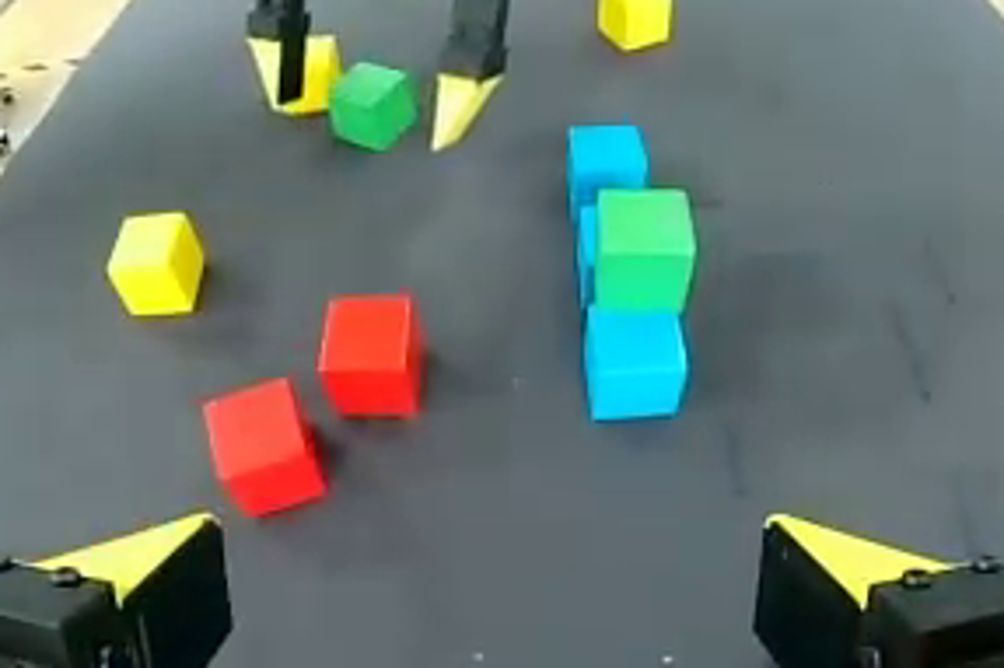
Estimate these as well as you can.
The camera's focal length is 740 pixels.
Which side edge, left or right, would the yellow cube at <159, 257> leave the frame through if it took the longest horizontal path out?
Right
If the red cube at <369, 354> shifted slightly right in the frame, would the horizontal distance between the red cube at <369, 354> and the yellow cube at <159, 257> shrink?
No
Of the green cube at <648, 243> or the red cube at <369, 354>, which one would someone be wrong to call the one on the left in this photo?
The green cube
